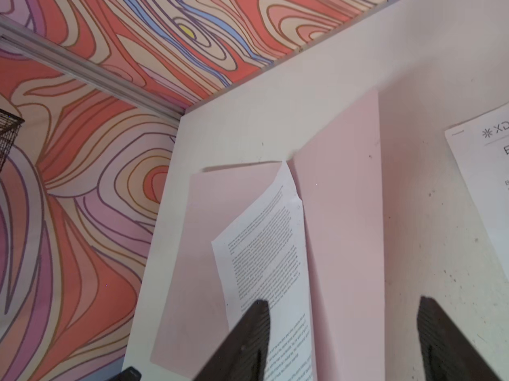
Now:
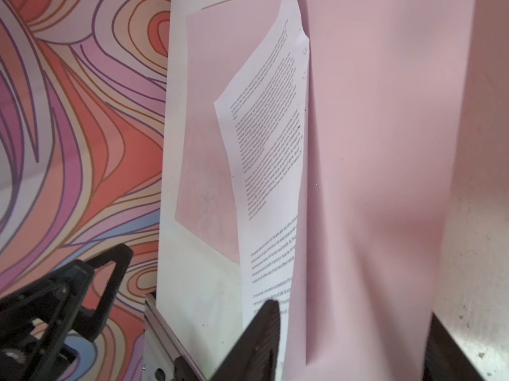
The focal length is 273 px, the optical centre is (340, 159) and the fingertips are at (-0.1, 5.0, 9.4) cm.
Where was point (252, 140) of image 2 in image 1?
[249, 270]
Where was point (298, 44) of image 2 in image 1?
[292, 202]
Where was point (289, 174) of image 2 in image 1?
[288, 292]
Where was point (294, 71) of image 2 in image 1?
[290, 219]
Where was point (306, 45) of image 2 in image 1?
[300, 204]
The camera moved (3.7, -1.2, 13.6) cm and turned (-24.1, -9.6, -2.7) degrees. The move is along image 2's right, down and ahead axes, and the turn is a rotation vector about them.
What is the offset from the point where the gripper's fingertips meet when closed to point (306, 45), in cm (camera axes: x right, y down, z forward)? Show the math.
Match in image 1: (300, 204)
Lens distortion: small, but non-square pixels can throw off triangulation
Depth by eye ≈ 25.2 cm
Right of the camera ≈ -3.1 cm
Down from the camera ≈ -9.9 cm
From the fingertips = (right, down, depth) - fingertips = (-3.1, -9.9, 25.2) - (-0.1, 5.0, 9.4) = (-3.0, -14.9, 15.8) cm
Is that point where the fingertips would close? no
